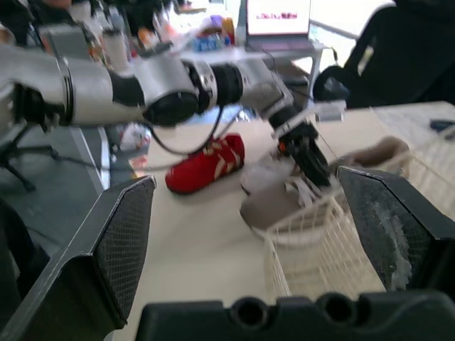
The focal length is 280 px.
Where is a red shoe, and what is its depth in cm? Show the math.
Position in the image: (223, 156)
Opposite edges: (167, 186), (243, 146)
Size in pixels = √((243 - 167)² + (186 - 146)²) = 86 px
Actual size ≈ 15.3 cm
Distance = focal length × actual size / size in pixels = 280 × 15.3 / 86 = 49.8 cm
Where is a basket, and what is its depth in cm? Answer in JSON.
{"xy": [316, 257], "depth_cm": 38.4}
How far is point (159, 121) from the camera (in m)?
0.333
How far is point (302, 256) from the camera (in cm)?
38.5
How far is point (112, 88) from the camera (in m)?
0.296
